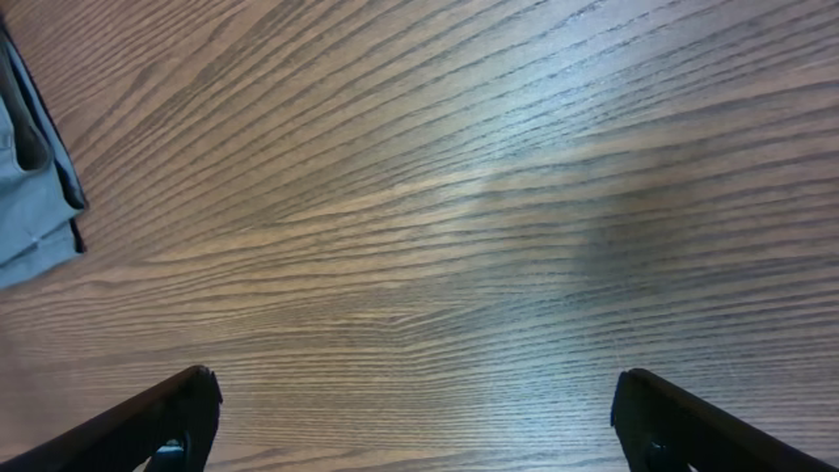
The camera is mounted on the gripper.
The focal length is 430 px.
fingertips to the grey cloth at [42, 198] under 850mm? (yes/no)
yes
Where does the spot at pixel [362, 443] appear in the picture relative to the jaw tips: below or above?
below
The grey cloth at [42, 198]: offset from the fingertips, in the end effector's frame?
left: 310mm, then down: 46mm, then forward: 255mm
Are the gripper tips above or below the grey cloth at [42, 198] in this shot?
below
